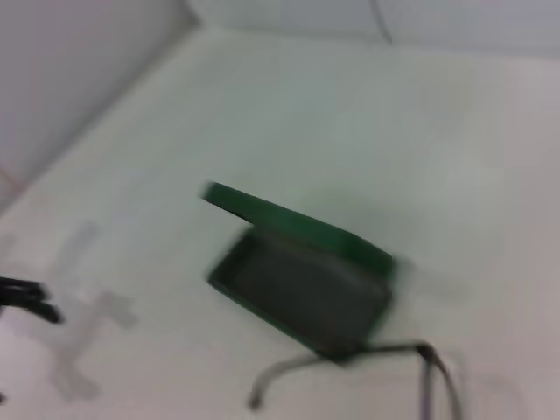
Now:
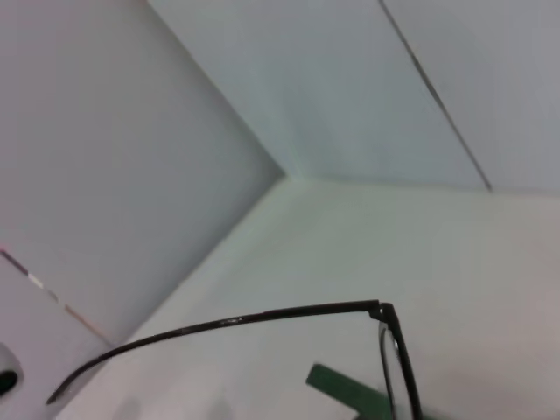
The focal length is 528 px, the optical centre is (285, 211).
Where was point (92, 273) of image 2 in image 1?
out of view
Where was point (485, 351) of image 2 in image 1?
[363, 180]
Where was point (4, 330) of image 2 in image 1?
out of view
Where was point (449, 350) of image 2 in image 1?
[334, 181]
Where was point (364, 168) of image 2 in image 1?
[276, 18]
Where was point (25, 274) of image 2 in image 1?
out of view
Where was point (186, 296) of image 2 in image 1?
[98, 143]
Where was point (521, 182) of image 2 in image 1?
[414, 34]
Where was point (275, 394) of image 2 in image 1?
[183, 223]
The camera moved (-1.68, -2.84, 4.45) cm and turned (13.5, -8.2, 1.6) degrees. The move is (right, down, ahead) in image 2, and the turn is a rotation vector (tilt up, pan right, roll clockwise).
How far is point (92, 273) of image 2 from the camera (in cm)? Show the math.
Match in image 1: out of view, so can't triangulate
Estimated depth ≈ 74.6 cm
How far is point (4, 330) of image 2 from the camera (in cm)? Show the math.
Match in image 1: out of view, so can't triangulate
Estimated depth ≈ 69.3 cm
